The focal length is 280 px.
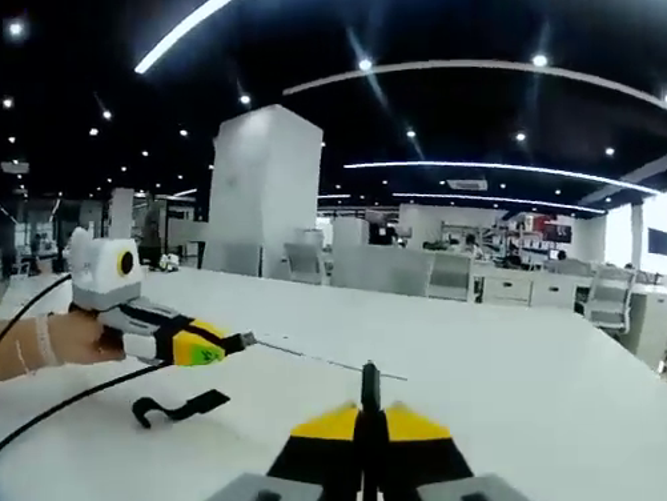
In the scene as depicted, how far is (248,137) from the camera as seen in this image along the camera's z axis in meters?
3.076

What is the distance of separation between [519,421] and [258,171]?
3166 millimetres

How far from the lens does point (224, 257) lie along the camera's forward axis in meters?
3.215

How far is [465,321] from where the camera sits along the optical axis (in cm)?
62.0

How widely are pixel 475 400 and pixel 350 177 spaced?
213.70 inches

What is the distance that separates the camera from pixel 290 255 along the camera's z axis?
276.5 centimetres

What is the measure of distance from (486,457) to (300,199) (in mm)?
3469

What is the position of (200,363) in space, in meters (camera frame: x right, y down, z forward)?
(-0.117, 0.092, 0.207)

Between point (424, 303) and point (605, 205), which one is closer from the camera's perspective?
point (424, 303)

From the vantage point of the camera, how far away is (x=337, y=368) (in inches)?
14.74

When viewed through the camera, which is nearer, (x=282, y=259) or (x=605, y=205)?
(x=282, y=259)

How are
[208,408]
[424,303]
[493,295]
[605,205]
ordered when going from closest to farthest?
[208,408] → [424,303] → [493,295] → [605,205]

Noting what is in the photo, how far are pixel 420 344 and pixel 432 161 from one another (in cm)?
484.6

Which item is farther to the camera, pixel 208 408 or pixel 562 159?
pixel 562 159

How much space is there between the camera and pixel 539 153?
361.6cm

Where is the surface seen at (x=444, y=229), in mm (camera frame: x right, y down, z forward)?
(2109, -421, 5091)

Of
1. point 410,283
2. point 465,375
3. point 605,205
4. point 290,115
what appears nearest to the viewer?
point 465,375

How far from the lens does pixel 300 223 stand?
11.471 feet

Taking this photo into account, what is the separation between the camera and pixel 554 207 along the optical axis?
4.438 metres

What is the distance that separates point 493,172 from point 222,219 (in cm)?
475.6

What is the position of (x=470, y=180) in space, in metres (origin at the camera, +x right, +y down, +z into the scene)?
(2.522, -1.362, 4.694)

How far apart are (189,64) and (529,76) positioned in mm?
3777

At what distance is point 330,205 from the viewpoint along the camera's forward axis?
5.642 meters
